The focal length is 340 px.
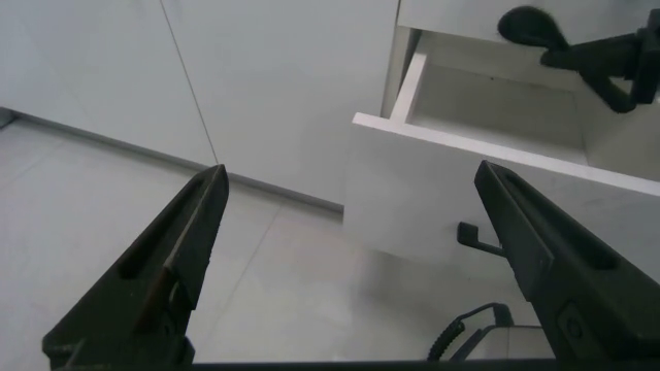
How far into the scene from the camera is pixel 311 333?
2.373 feet

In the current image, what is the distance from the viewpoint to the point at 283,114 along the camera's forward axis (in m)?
0.648

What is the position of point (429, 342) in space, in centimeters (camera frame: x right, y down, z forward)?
(21.5, 32.2, 70.6)

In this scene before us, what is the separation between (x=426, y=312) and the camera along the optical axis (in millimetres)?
749

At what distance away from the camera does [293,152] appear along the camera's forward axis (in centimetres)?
71.7

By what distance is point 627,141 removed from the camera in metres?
0.448

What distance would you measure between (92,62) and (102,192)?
0.383 metres

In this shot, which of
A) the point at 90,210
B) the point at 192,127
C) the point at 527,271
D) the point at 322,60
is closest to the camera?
the point at 527,271

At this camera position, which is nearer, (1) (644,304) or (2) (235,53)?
(1) (644,304)

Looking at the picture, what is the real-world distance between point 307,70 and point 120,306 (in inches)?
20.96

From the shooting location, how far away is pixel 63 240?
857mm

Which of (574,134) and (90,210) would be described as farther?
(90,210)

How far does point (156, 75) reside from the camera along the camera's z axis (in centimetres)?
68.1

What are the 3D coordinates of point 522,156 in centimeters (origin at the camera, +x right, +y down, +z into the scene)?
(17.5, -2.9, 30.3)

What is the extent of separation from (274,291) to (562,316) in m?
0.746

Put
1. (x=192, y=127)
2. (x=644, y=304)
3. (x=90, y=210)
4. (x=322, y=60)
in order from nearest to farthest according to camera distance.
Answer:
(x=644, y=304) < (x=322, y=60) < (x=192, y=127) < (x=90, y=210)

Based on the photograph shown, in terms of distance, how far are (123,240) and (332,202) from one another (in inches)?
21.23

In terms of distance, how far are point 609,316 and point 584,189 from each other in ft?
0.923

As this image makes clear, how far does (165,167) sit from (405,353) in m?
0.810

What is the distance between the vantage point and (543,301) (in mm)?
92

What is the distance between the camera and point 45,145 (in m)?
1.048

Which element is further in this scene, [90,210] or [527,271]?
[90,210]

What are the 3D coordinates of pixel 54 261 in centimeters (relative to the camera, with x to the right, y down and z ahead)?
(-65.7, 17.7, 82.3)
